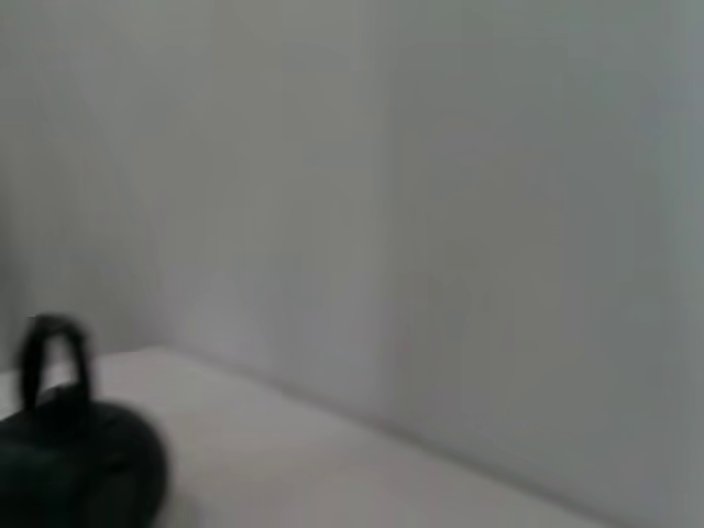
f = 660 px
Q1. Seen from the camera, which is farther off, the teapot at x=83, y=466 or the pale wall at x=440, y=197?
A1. That would be the pale wall.

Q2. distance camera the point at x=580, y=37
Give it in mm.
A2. Approximately 422 mm.

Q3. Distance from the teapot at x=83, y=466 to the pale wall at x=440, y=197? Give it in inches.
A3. Around 12.3 in, point to point.

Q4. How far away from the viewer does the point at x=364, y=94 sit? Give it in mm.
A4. Looks like 565 mm.

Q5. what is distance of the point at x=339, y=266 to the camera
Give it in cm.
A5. Estimated at 62.9 cm.

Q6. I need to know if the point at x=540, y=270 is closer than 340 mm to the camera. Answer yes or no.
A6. No.

